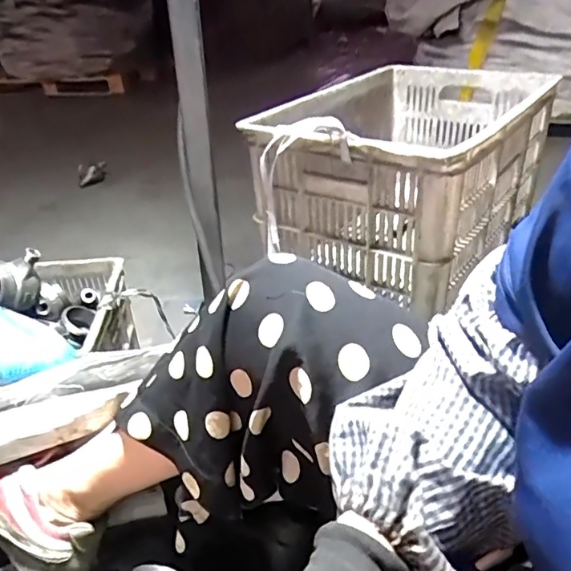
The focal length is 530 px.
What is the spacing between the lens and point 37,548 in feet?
1.808

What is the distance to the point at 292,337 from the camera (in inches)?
15.88

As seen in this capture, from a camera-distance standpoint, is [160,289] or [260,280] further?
[160,289]

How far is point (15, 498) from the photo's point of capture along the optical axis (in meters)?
0.563

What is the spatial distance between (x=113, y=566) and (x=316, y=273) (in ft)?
1.506

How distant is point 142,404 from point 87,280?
2.238 ft

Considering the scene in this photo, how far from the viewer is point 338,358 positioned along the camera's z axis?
0.397m

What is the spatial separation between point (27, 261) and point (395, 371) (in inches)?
28.23

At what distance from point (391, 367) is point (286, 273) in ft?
0.376

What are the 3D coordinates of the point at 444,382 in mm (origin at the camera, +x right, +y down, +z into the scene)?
(100, 61, 334)

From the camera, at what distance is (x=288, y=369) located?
405mm

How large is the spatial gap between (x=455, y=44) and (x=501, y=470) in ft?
8.050

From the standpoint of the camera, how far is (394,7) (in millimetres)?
2579

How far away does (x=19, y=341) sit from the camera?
2.212 ft

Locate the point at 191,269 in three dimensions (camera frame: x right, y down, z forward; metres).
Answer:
(-0.295, -0.049, 1.669)

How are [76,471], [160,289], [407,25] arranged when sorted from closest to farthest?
[76,471] < [160,289] < [407,25]

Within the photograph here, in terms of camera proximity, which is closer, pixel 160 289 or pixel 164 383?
pixel 164 383

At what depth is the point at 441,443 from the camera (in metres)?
0.315

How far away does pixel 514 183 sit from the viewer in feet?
2.696

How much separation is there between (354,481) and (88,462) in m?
0.347

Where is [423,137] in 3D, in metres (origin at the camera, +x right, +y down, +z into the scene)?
(0.277, -0.296, 1.061)

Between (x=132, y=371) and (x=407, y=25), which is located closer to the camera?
(x=132, y=371)

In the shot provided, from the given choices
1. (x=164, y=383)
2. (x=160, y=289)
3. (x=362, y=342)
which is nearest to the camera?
(x=362, y=342)
